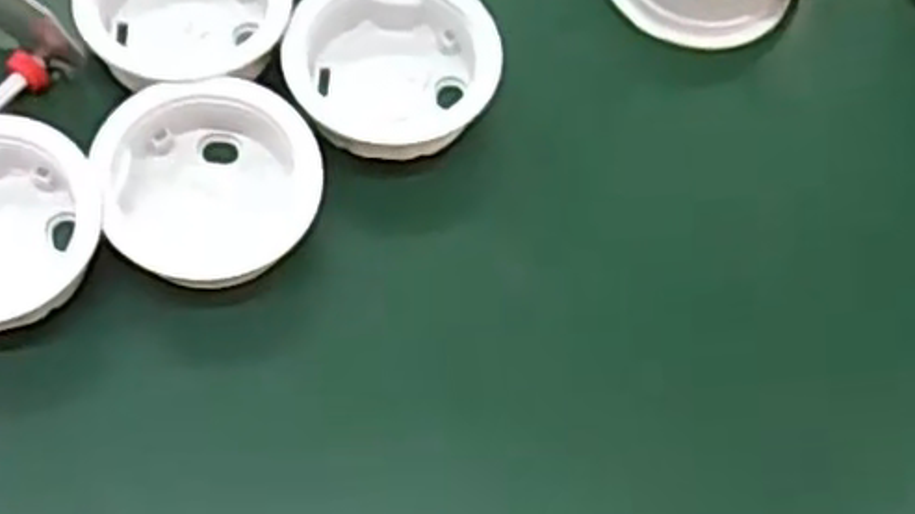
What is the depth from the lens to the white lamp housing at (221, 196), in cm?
37.8
